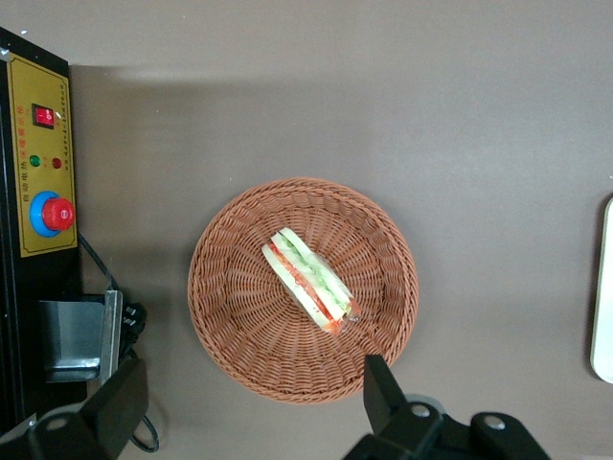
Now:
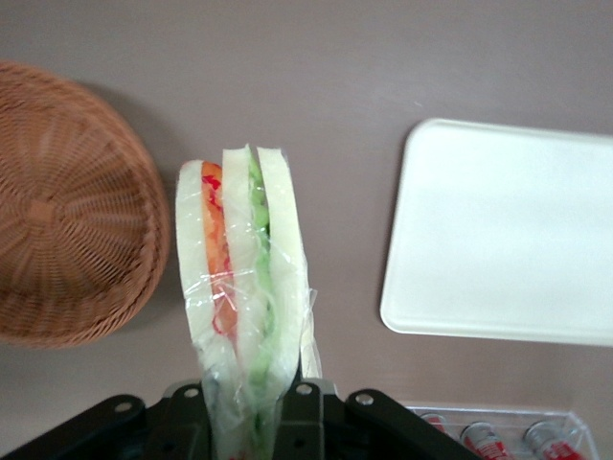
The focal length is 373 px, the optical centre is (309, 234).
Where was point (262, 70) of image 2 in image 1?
[477, 162]
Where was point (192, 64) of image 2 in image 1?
[420, 162]
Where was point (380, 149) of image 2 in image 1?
[580, 217]
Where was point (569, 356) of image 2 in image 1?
out of view
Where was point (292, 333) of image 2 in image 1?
moved
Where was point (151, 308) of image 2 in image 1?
hidden
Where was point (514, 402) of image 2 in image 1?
out of view
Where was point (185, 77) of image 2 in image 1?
[415, 172]
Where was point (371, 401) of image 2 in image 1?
on the gripper
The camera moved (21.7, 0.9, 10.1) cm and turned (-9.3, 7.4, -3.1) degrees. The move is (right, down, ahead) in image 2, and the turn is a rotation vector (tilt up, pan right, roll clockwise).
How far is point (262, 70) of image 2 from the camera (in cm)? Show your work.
Match in image 1: (477, 162)
Lens distortion: small
Without the rotation = (477, 162) rotated by (9.3, -7.4, 3.1) degrees = (433, 110)
Disparity in x = 433 − 262 = 171 px
Pixels from centre = 433 − 309 = 124 px
Depth = (focal length × move right − pixels from centre × move ahead) / disparity = (373 × 21.7 − 124 × 10.1) / 171 = (8094.1 − 1252.4) / 171 = 6841.7 / 171 = 40.0 cm
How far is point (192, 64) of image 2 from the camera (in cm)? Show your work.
Match in image 1: (420, 162)
Lens distortion: small
Without the rotation = (420, 162) rotated by (9.3, -7.4, 3.1) degrees = (378, 105)
Disparity in x = 378 − 192 = 186 px
Pixels from centre = 378 − 309 = 69 px
Depth = (focal length × move right − pixels from centre × move ahead) / disparity = (373 × 21.7 − 69 × 10.1) / 186 = (8094.1 − 696.9) / 186 = 7397.2 / 186 = 39.8 cm
